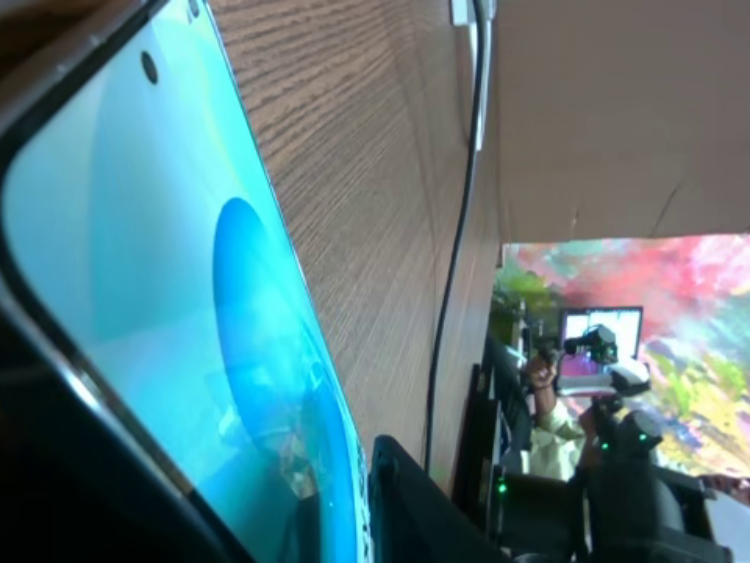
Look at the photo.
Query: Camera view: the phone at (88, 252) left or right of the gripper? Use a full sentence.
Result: To reach the phone at (88, 252), the hand has to go left.
